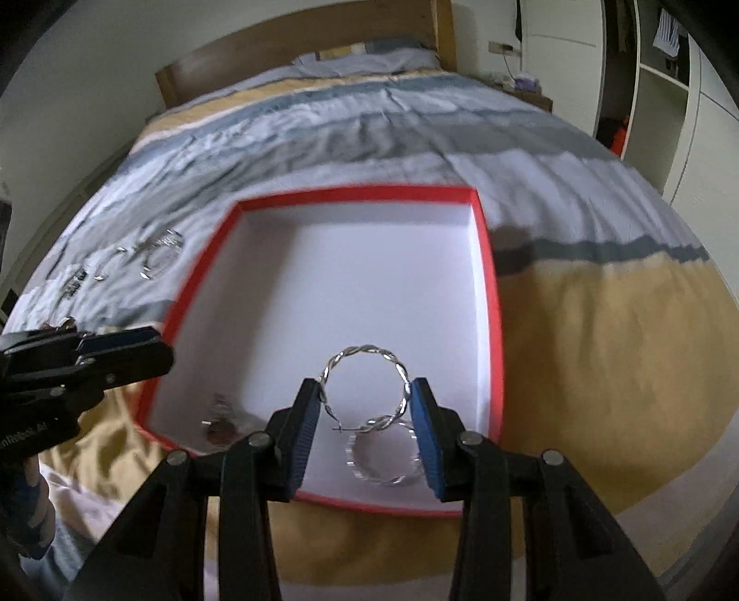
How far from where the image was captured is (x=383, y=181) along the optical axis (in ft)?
0.89

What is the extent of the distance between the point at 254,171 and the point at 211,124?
840mm

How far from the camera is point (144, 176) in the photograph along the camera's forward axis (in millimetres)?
571

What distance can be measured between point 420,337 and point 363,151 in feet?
0.92

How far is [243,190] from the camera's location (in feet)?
1.07

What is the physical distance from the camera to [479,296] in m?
0.17

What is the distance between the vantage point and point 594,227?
0.19 meters

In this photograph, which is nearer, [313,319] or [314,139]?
[313,319]

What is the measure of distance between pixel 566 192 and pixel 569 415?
236 mm

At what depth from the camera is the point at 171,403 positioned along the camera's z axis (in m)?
0.16

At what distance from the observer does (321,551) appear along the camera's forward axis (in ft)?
0.33

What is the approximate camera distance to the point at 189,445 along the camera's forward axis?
144 mm

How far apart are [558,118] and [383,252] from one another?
595mm

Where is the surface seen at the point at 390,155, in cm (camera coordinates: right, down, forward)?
(3.0, -19.3, 31.4)

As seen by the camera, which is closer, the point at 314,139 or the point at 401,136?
the point at 401,136

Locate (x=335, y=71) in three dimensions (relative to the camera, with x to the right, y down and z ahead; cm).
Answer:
(-14.8, -115.9, 100.7)

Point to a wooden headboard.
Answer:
[285,37]

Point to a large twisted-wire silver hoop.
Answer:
[365, 389]

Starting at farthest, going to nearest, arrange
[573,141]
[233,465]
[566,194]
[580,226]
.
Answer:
[573,141] > [566,194] > [580,226] > [233,465]
